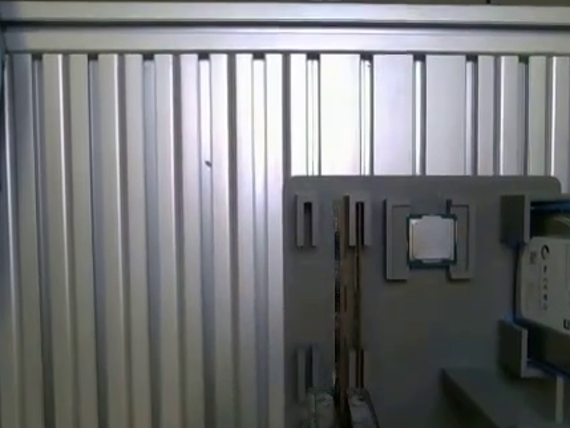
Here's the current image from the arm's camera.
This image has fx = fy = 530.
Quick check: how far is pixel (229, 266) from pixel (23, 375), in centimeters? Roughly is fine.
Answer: 17 cm
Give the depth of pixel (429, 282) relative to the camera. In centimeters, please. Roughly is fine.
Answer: 38 cm
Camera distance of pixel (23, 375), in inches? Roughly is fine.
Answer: 15 in
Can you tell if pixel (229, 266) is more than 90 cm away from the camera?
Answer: Nope
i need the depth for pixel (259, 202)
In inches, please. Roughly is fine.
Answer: 15 in
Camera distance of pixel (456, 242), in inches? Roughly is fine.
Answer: 15 in
